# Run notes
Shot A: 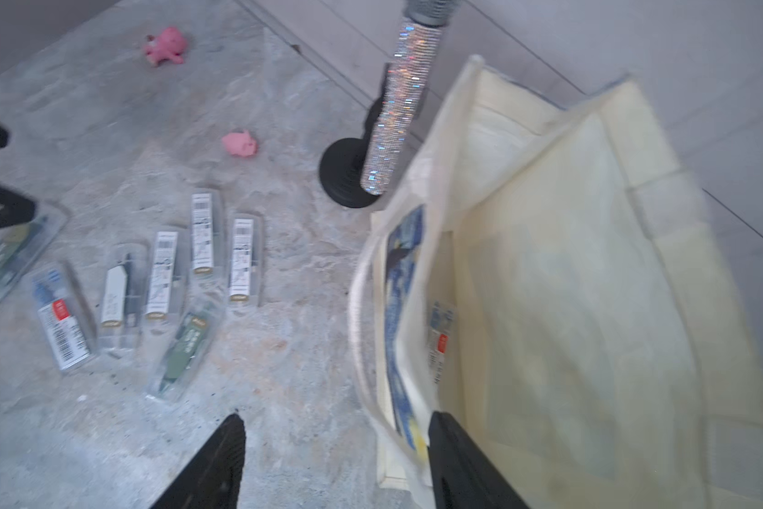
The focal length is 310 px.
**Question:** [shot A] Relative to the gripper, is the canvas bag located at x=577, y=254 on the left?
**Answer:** No.

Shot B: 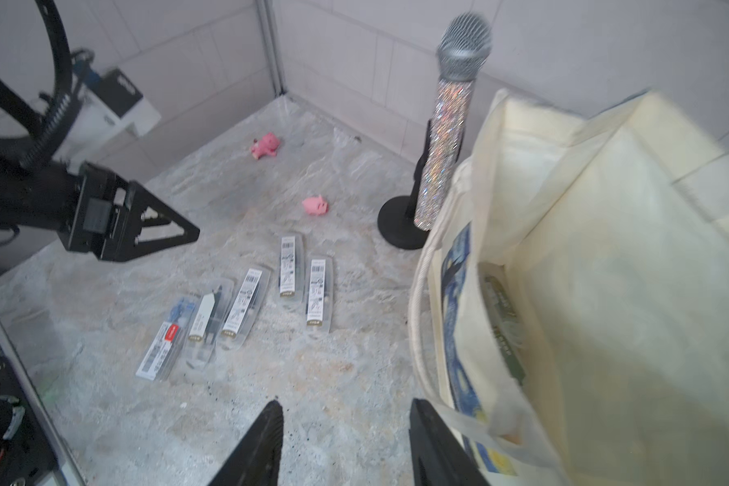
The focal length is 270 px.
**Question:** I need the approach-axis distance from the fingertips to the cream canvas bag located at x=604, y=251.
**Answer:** Approximately 19.6 cm.

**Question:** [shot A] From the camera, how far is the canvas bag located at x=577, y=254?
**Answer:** Approximately 28.0 cm.

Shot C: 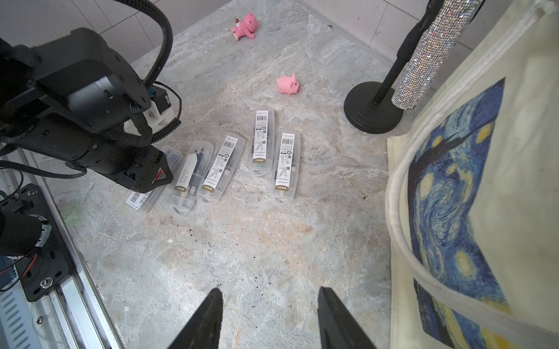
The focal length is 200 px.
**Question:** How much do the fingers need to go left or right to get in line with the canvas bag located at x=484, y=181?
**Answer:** Right by 16.2 cm.

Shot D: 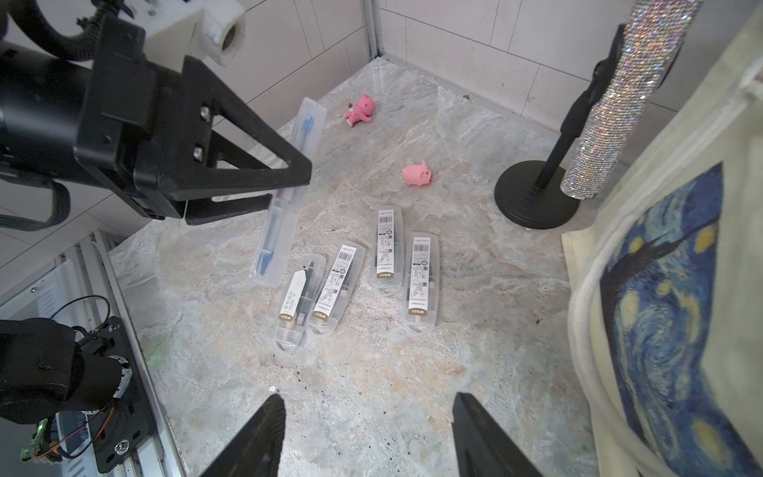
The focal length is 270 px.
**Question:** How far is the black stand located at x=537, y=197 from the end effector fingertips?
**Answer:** Approximately 40.5 cm.

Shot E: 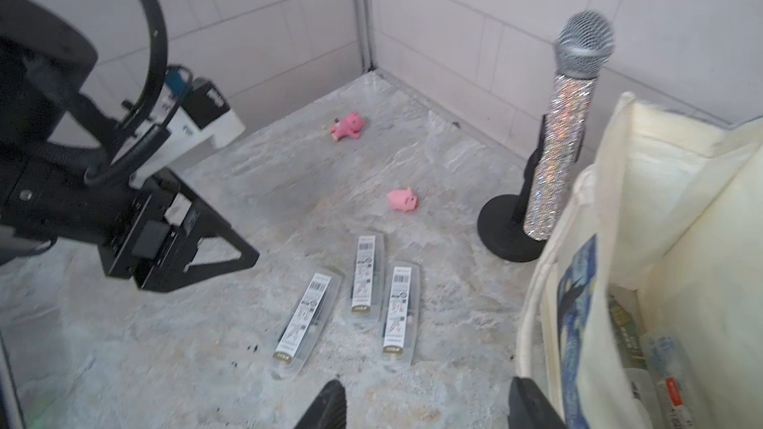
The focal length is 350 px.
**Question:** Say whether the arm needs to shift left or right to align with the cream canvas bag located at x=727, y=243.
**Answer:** Right.

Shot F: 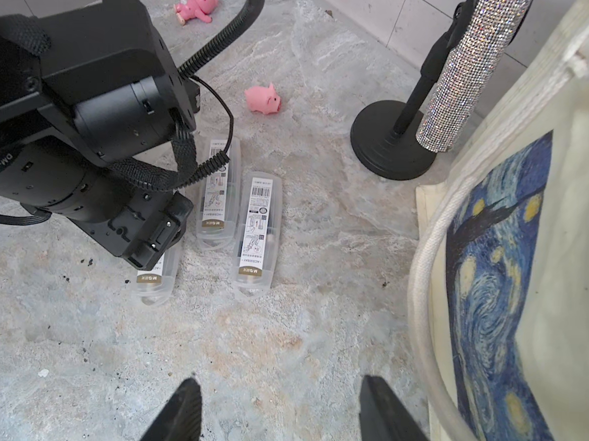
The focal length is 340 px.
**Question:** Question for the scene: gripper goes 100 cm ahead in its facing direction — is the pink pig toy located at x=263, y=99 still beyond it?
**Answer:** No.

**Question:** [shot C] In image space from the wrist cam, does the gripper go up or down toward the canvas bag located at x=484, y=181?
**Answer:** Up.

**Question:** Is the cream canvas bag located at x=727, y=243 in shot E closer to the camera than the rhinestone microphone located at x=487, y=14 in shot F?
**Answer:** No.

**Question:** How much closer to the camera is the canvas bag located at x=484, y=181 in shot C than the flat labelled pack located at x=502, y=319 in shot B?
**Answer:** 26.4 cm.

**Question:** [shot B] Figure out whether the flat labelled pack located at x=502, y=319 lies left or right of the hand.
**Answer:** Right.

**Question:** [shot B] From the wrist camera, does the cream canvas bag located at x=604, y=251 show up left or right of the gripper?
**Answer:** Right.

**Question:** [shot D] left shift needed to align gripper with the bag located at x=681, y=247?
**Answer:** No.

